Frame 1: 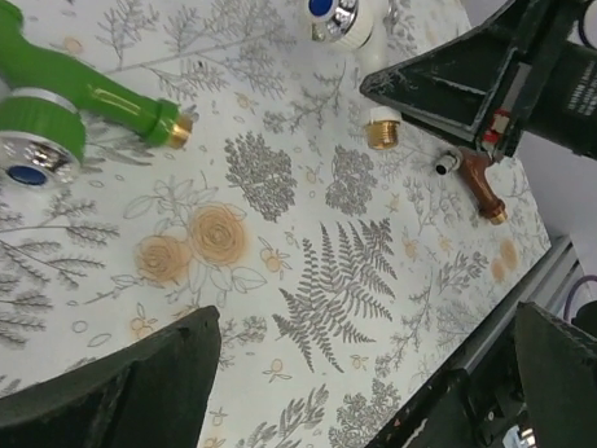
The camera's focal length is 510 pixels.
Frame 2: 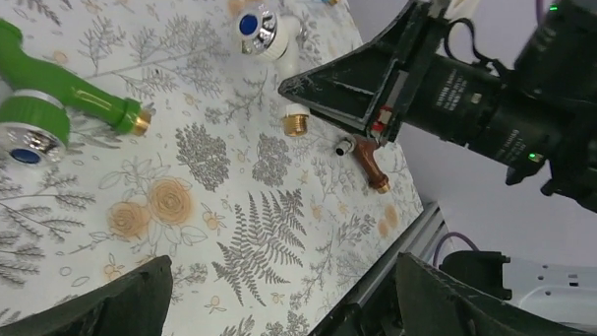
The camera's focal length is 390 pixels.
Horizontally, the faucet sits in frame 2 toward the left.
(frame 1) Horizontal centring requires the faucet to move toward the right.
